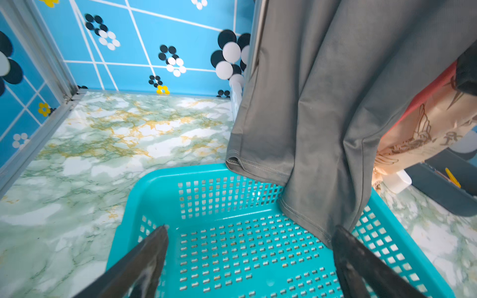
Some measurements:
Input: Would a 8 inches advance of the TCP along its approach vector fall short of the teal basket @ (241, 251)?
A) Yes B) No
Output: B
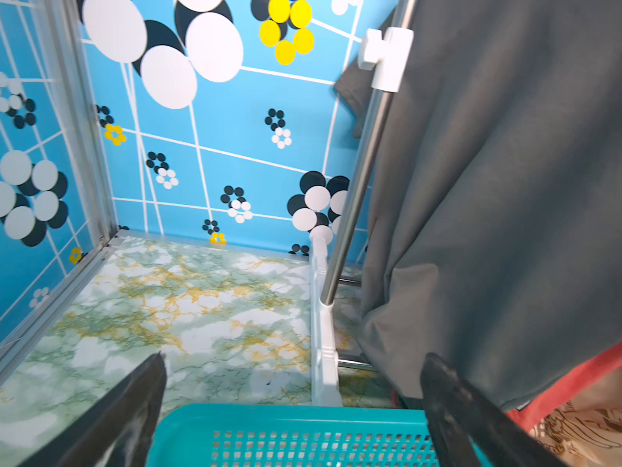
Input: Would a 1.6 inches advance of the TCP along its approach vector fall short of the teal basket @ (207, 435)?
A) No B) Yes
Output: B
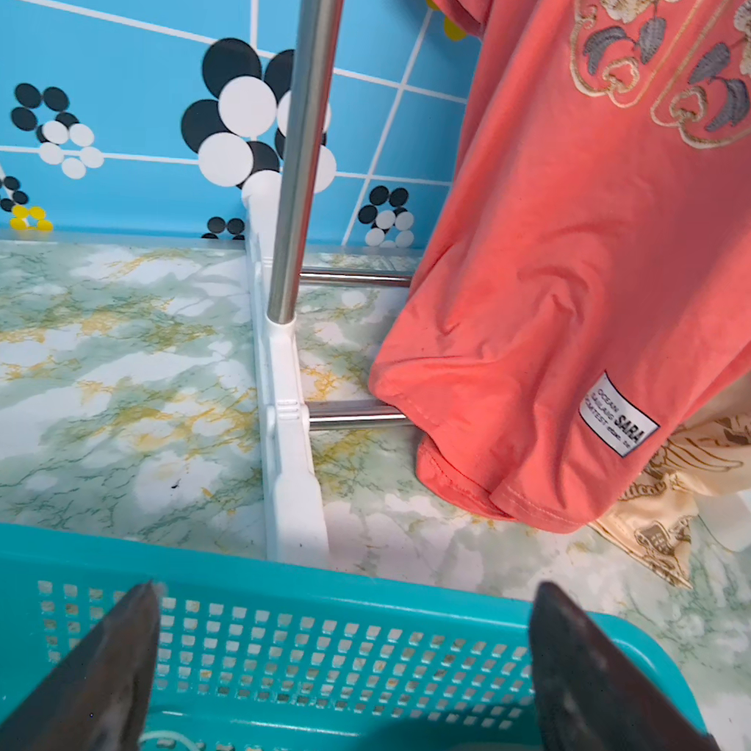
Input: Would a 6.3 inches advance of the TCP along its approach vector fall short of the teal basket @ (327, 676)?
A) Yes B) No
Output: B
